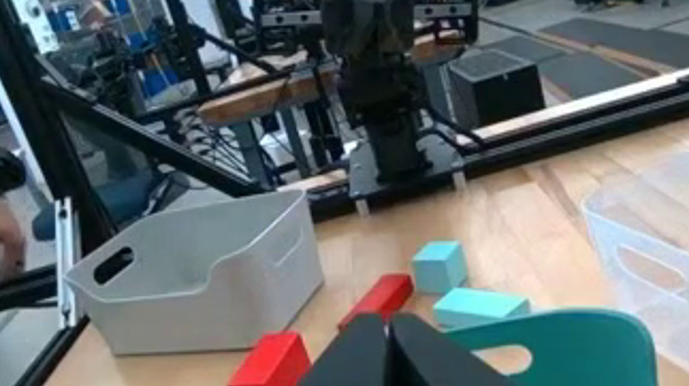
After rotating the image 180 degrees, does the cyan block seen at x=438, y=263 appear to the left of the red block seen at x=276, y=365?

yes

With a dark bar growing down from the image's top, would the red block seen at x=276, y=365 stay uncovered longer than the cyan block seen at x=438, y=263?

yes

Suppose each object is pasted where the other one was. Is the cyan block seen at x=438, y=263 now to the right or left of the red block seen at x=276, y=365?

left

